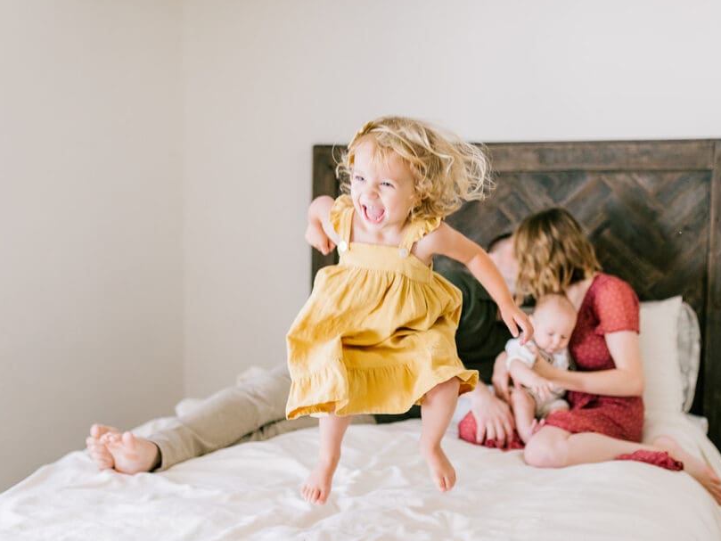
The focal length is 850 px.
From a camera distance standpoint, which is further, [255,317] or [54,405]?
[255,317]

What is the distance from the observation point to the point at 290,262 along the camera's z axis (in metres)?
3.31

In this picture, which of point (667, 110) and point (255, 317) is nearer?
point (667, 110)

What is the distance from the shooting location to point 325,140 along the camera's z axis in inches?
127

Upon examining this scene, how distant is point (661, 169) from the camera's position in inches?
108

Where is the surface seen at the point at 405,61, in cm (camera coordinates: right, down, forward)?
(16, -75, 308)

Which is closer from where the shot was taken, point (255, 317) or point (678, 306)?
point (678, 306)

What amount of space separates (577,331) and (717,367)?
0.59m

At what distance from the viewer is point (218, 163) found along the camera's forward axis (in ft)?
11.2

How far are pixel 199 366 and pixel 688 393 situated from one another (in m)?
1.90

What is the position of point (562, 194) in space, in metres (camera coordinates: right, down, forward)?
(0.68, -0.26, 2.87)

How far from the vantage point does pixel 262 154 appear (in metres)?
3.33

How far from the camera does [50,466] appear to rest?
2084 millimetres

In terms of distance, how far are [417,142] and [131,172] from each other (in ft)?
6.96

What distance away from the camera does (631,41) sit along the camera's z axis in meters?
2.77

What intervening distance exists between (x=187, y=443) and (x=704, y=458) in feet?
4.65

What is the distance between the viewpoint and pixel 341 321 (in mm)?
1324

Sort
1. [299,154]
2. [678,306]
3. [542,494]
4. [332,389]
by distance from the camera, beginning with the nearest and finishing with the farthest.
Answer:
[332,389] → [542,494] → [678,306] → [299,154]

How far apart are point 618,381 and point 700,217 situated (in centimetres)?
77

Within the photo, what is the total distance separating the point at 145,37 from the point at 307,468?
6.23 feet

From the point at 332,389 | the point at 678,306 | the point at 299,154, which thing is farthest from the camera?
the point at 299,154

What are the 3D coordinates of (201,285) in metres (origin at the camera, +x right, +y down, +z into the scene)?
(-0.64, 0.06, 3.47)

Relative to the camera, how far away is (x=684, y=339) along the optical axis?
2660mm
